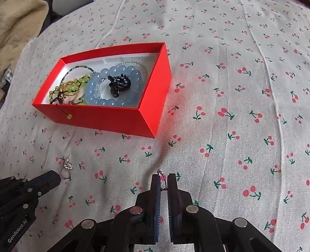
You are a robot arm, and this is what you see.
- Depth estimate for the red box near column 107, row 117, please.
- 14.8 centimeters
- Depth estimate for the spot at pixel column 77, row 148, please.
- 18.5 centimeters
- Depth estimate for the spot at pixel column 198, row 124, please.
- 15.7 centimeters
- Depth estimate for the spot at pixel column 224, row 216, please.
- 11.0 centimeters
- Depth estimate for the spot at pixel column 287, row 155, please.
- 11.6 centimeters
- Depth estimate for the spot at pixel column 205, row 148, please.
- 14.3 centimeters
